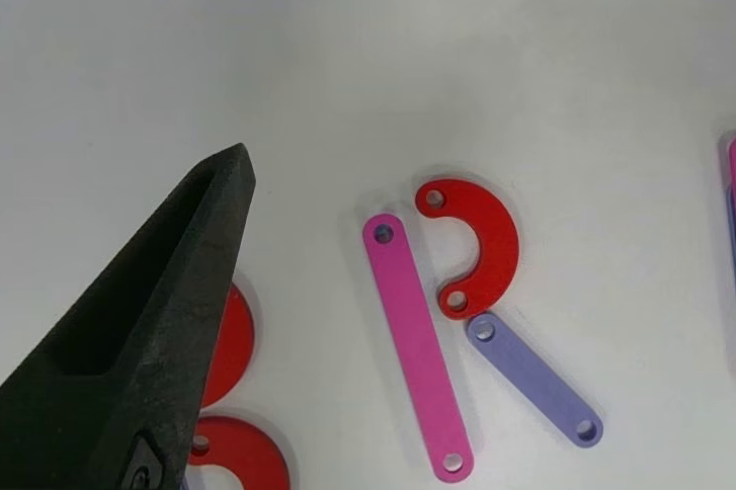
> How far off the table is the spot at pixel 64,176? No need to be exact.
0.00 metres
